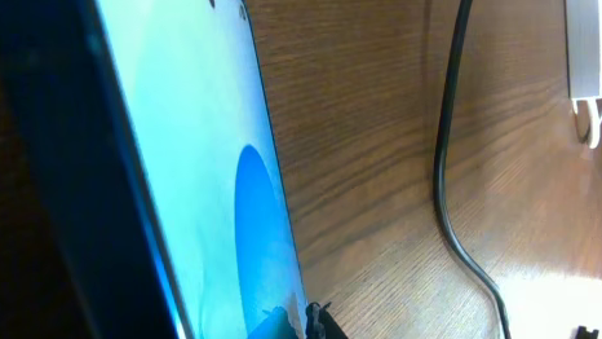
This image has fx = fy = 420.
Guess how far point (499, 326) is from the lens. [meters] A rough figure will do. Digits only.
0.27
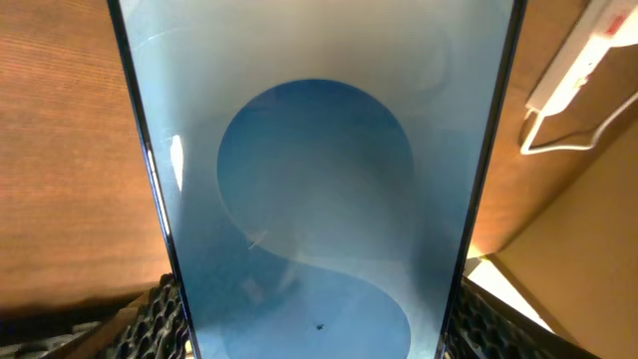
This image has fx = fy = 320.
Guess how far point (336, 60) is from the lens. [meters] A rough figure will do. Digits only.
0.06
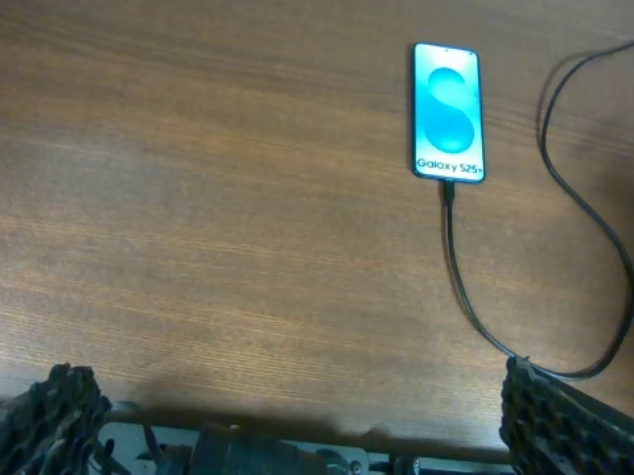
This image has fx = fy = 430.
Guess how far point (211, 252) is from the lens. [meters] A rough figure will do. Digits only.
0.37
